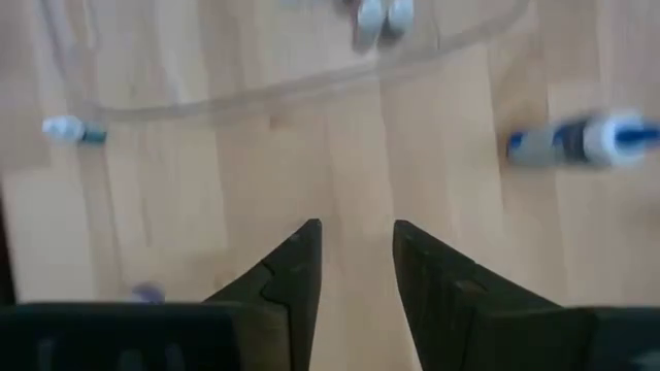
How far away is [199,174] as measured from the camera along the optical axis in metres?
0.27

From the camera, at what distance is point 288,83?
270 mm

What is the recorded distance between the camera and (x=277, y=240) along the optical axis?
27.2 cm

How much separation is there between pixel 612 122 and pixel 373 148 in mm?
149

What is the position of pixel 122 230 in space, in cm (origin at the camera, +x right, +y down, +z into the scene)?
(-16.9, 3.6, 27.2)

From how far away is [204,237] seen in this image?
0.27 m

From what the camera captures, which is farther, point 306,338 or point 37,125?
point 37,125

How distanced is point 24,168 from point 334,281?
26.9cm

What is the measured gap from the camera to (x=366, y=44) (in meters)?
0.27

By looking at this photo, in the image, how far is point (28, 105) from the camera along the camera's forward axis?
0.27 m

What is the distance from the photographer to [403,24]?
0.835ft

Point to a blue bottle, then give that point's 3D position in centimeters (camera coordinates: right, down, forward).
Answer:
(575, 143), at (14.8, -2.5, 19.9)

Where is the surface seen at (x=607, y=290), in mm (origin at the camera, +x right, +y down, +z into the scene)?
(228, 86, 272)

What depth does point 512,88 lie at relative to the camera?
0.889ft

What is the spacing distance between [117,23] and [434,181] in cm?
28.8

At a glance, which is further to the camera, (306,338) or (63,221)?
(63,221)

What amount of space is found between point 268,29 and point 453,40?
15.0cm
